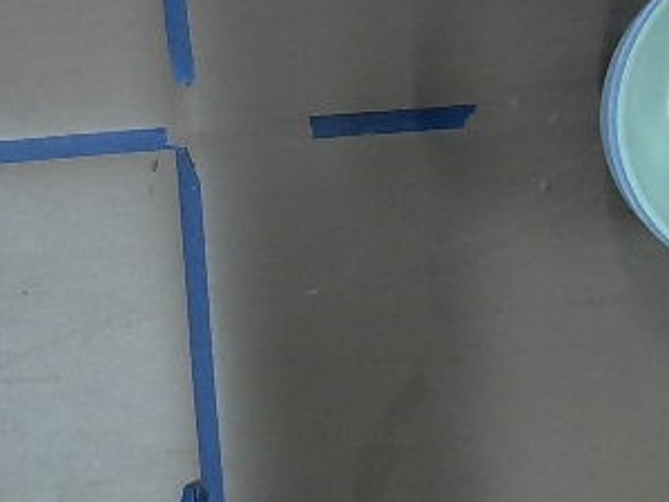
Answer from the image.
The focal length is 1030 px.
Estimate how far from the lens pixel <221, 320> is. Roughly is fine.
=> 0.47 meters
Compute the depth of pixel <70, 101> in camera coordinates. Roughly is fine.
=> 0.45 meters
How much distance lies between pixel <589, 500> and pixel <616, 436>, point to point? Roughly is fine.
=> 0.03 meters
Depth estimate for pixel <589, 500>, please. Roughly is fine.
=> 0.50 meters
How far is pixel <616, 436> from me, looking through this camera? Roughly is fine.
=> 0.50 meters
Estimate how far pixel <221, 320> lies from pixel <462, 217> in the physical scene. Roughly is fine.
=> 0.12 meters
